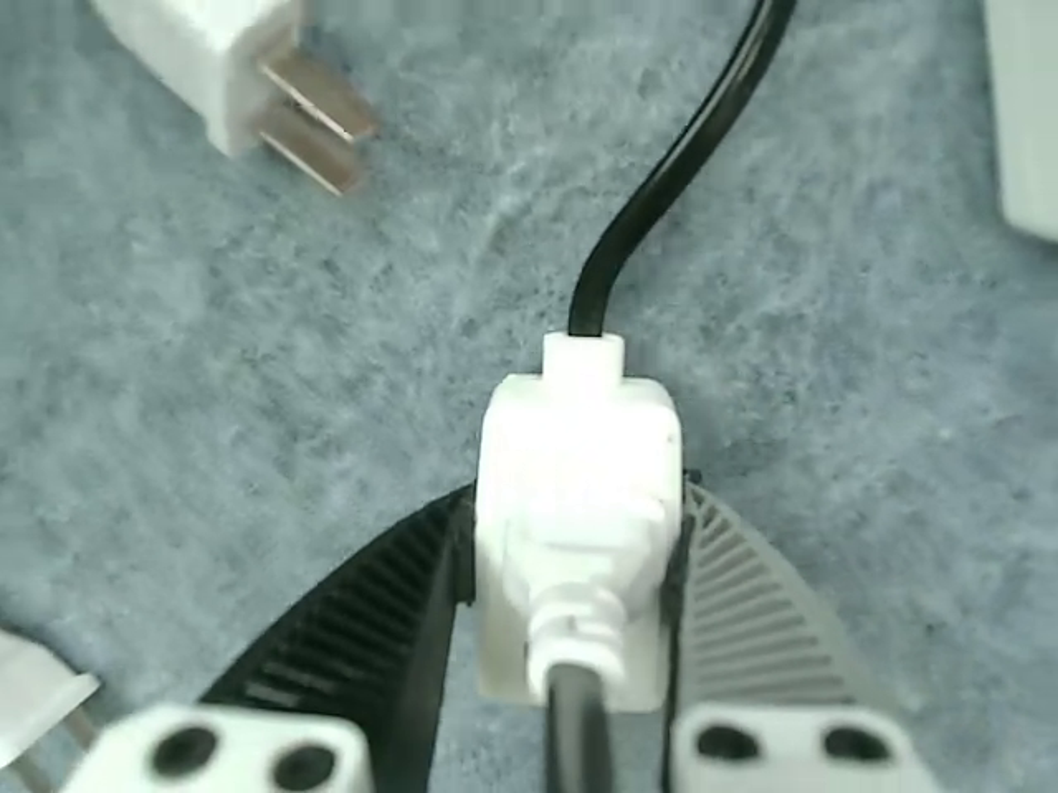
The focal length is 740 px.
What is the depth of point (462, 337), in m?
0.119
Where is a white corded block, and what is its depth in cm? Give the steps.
Location: (582, 441)
Edges: (571, 663), (586, 338)
Span in pixels = √((586 - 571)² + (663 - 338)²) = 325 px
Actual span ≈ 4.5 cm
Distance = focal length · actual span / span in pixels = 740 · 4.5 / 325 = 10.2 cm
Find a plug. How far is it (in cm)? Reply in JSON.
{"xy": [228, 56], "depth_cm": 8.6}
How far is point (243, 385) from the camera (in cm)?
12.6
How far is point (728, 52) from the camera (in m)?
0.101
